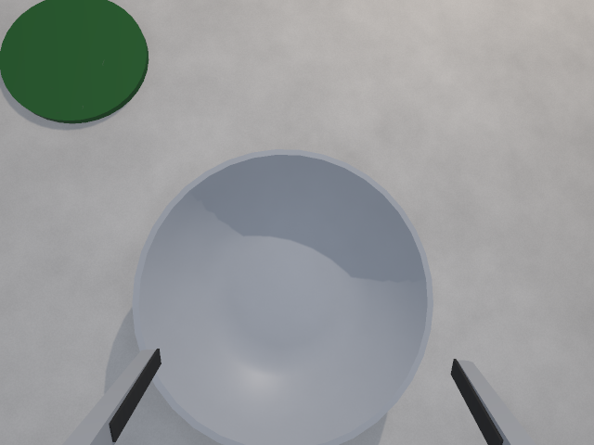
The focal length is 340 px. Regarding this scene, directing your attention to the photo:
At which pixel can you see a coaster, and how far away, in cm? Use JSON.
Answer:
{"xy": [73, 59], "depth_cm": 21.3}

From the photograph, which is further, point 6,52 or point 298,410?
point 6,52

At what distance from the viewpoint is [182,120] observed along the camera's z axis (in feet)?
0.708

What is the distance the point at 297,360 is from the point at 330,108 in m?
0.156

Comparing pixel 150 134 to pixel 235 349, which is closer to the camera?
pixel 235 349

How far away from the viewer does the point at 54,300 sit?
0.631 ft

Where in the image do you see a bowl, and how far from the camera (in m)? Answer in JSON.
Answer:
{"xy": [283, 300], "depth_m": 0.197}

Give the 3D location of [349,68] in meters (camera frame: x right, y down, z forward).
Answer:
(0.035, -0.103, 0.230)

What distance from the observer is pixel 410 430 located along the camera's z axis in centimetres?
19.4

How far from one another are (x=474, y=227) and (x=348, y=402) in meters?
0.131

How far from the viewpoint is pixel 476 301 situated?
0.686ft

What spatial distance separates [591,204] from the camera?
22.6cm

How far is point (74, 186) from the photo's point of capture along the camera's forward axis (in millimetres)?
204

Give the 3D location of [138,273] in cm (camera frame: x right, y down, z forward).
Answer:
(-7.5, 2.4, 16.4)

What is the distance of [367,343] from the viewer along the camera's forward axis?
0.614 ft

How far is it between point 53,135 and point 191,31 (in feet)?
0.355

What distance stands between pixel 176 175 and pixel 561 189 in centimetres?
24.7

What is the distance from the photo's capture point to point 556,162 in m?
0.229
